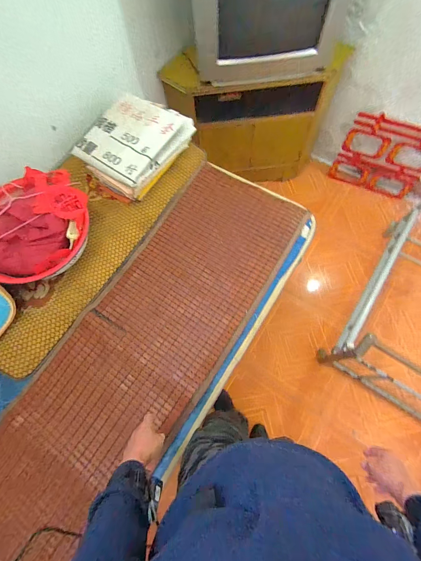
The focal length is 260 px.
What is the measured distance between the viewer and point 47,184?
875mm

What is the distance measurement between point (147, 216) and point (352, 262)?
1.313m

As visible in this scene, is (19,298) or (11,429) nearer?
(11,429)

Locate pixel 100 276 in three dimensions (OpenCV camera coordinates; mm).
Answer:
(-390, -14, 914)

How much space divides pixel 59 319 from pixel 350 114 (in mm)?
1851

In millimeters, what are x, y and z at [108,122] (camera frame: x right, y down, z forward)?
(-382, -590, 961)

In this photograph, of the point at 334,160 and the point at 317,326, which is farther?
the point at 334,160

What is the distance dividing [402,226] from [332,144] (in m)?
0.736

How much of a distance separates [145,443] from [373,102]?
1.907 m

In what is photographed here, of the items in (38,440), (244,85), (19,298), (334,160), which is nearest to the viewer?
(38,440)

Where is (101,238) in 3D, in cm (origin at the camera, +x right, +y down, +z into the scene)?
(-40.5, -15.7, 95.5)

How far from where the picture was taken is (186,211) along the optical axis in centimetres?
98.6

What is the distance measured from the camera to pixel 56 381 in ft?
2.709

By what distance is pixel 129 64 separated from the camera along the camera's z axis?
1173mm

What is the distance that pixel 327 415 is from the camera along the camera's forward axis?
1292 mm

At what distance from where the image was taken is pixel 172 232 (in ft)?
3.156

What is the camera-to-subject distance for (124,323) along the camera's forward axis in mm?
865

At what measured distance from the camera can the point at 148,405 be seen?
30.49 inches

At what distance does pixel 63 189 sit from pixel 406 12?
1.585 metres

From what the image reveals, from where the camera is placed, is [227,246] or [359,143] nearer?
[227,246]

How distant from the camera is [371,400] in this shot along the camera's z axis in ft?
4.291

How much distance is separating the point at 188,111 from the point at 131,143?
22.43 inches

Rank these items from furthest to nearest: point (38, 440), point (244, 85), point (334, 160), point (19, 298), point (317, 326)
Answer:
1. point (334, 160)
2. point (317, 326)
3. point (244, 85)
4. point (19, 298)
5. point (38, 440)
